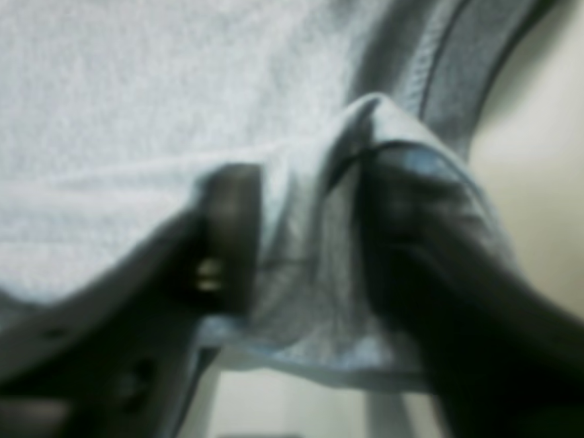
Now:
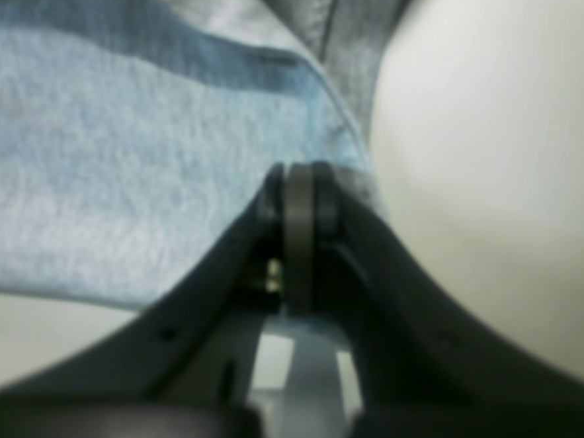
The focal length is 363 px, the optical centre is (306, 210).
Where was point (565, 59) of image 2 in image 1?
out of view
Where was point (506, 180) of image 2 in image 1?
out of view
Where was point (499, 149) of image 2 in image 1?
out of view
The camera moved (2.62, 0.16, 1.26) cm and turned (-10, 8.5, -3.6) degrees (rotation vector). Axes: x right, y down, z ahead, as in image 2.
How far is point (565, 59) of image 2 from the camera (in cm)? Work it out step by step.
In image 1: out of view, so can't triangulate
Depth by eye ≈ 11.5 cm
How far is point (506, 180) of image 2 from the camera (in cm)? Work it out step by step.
In image 1: out of view, so can't triangulate
Depth by eye ≈ 12.2 cm
